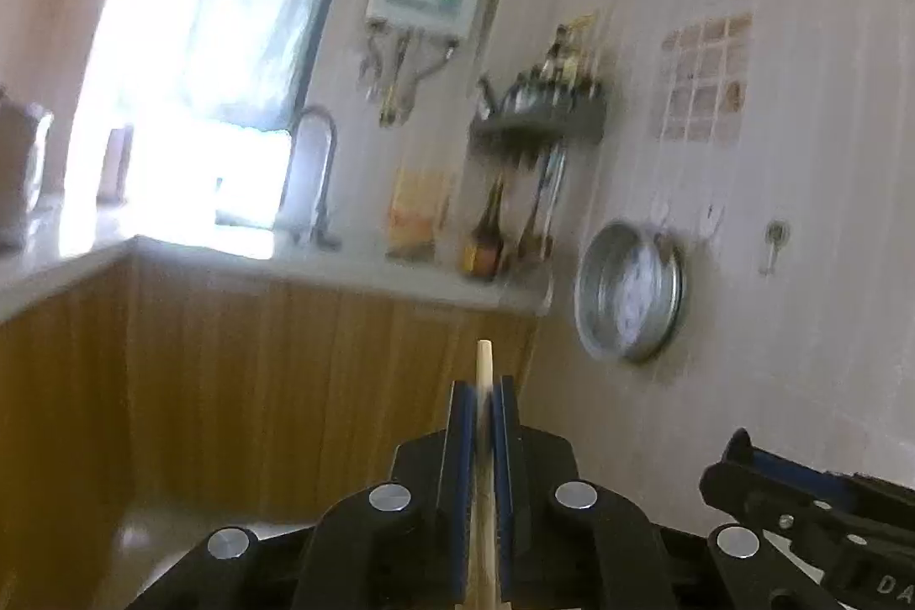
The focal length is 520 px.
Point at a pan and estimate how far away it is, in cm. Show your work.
Pixel: (628, 291)
Edge pixels: (615, 359), (642, 224)
Span in the image = sqrt((642 - 615)**2 + (359 - 224)**2) = 138 px
Real span ~ 25.4 cm
Depth = focal length * real span / span in the image = 520 * 25.4 / 138 = 95.7 cm
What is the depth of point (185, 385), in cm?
109.2
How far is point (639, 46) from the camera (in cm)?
107.5
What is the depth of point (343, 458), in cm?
125.9
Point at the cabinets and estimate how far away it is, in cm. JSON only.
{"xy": [286, 385], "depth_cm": 117.6}
